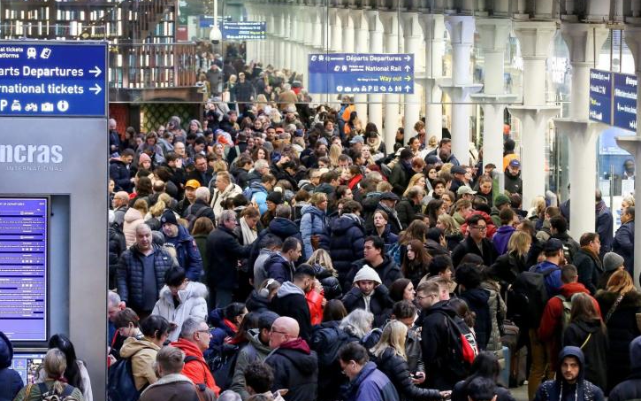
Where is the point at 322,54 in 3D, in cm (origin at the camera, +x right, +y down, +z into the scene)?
(2, -185, 2367)

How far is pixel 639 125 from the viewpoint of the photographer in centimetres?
1891

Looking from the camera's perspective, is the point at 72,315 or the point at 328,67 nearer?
the point at 72,315

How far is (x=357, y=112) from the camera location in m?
42.6

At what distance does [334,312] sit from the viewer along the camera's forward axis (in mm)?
12913

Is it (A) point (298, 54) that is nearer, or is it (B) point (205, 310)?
(B) point (205, 310)

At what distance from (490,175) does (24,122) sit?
1177cm

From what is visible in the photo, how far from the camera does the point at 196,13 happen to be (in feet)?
75.2

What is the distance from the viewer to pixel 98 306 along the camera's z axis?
1171 centimetres

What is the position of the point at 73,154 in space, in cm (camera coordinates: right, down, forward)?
(-154, -29, 1162)

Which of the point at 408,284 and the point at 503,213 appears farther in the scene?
the point at 503,213

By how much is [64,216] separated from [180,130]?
21.0 m

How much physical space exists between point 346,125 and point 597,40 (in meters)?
14.7

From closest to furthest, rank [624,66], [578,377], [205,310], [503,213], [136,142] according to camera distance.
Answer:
1. [578,377]
2. [205,310]
3. [503,213]
4. [624,66]
5. [136,142]

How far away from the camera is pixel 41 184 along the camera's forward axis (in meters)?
11.6

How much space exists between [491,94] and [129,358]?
13.7m

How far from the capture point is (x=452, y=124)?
30093mm

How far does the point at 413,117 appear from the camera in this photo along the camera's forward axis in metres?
35.6

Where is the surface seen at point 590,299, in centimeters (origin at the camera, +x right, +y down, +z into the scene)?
(193, 71, 1332)

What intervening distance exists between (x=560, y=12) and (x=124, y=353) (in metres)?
11.3

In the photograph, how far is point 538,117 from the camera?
23.9 m

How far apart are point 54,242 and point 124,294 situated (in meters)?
4.11

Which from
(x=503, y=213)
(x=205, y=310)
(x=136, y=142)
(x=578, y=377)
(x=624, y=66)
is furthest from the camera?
(x=136, y=142)
